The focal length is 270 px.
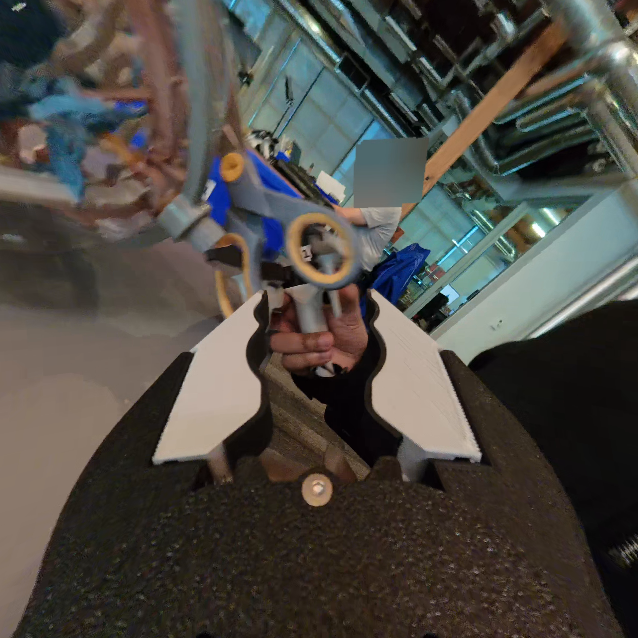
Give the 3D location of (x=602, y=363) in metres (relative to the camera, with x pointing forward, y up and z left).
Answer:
(0.222, -0.037, -0.236)

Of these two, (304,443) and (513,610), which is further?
(304,443)

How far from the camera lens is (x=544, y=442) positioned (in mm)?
207

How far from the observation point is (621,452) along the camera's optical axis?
176mm

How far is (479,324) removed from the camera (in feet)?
9.196

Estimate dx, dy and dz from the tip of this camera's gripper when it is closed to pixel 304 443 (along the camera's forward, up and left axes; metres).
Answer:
(0.110, -0.136, 0.014)

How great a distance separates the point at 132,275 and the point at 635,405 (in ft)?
1.248

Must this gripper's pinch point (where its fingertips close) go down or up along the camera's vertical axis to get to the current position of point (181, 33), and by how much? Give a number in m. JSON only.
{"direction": "up", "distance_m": 0.100}

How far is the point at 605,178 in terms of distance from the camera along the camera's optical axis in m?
2.447

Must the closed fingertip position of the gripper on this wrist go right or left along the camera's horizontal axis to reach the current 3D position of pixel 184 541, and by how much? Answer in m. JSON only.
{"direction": "left", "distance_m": 0.023}

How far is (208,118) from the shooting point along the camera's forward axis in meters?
0.126

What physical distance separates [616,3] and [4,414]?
130.76 inches

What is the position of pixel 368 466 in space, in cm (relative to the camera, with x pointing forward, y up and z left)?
(38.0, -20.9, -7.0)

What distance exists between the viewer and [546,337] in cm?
28.7

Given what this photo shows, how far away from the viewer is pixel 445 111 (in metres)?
3.819

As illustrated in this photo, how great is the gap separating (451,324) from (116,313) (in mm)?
3140

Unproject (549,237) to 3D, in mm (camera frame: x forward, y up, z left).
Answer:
(2560, 784, -2201)

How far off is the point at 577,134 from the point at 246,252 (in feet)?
11.924

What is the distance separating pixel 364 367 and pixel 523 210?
4.168m

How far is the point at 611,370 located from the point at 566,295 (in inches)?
126.09

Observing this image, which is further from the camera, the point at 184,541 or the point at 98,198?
the point at 98,198

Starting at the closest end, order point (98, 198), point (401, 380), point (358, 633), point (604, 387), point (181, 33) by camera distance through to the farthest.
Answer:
point (358, 633) < point (401, 380) < point (181, 33) < point (98, 198) < point (604, 387)

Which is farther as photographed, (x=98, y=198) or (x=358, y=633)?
(x=98, y=198)

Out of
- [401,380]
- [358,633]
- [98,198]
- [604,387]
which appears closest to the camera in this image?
[358,633]

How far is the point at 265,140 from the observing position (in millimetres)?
1551

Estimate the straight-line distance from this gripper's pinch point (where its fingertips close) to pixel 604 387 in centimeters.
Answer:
23.8

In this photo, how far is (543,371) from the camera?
0.826 feet
